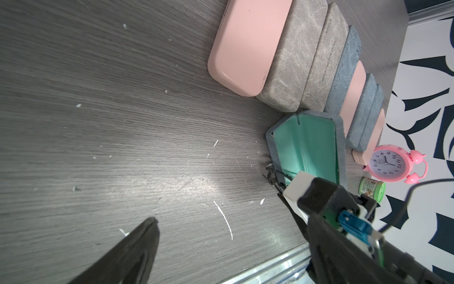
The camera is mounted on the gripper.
> Lateral offset direction of the pink case at column 245, row 45 relative to the TCP: left or right?
right
> Along the approach axis, how far is the pink case at column 245, row 45 ahead of the jaws? [m]
0.124
> Where is the pink case at column 245, row 45 vertically relative to where my hand is pointing, in the wrist camera image? [m]
0.093 up
